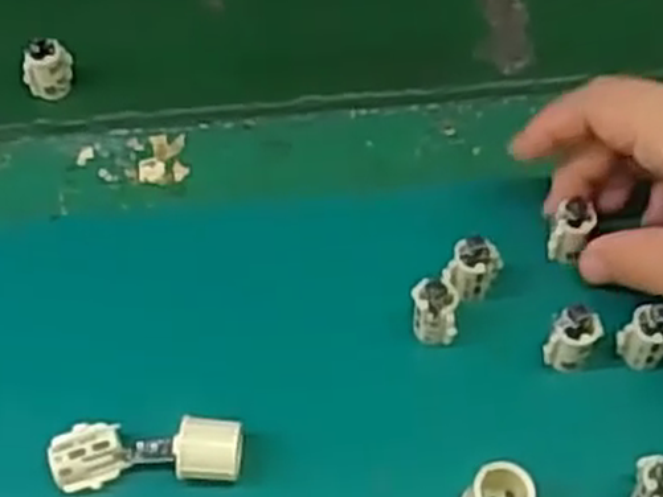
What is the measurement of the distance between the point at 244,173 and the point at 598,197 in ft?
0.450

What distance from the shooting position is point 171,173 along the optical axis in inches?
16.40

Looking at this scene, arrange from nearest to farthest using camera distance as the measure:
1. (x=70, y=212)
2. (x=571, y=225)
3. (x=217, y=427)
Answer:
(x=217, y=427) < (x=571, y=225) < (x=70, y=212)

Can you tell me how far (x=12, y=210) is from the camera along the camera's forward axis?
40.6 centimetres

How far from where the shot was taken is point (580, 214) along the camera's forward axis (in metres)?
0.367

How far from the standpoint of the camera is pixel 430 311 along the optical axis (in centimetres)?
35.2

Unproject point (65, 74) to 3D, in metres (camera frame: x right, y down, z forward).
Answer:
(-0.111, -0.072, 0.444)

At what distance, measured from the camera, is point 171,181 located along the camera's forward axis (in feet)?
1.363

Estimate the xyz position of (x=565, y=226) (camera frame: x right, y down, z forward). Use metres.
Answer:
(0.083, -0.008, 0.369)

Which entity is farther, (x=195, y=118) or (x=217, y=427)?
(x=195, y=118)

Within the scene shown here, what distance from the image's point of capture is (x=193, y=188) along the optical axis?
41.4cm

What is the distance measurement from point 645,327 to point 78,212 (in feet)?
0.703

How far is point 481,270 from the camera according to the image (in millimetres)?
359

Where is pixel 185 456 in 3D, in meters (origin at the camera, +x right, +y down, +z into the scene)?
(-0.045, 0.064, 0.324)

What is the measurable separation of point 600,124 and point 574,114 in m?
0.010

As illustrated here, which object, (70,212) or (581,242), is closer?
(581,242)

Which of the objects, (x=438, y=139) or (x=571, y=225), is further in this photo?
(x=438, y=139)

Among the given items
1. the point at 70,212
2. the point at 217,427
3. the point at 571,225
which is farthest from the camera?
the point at 70,212

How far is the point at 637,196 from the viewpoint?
0.381 m

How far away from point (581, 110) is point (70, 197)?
195 millimetres

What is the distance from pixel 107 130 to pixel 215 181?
5.5cm

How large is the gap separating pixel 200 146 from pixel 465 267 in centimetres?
12.7

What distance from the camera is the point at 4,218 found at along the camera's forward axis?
404mm
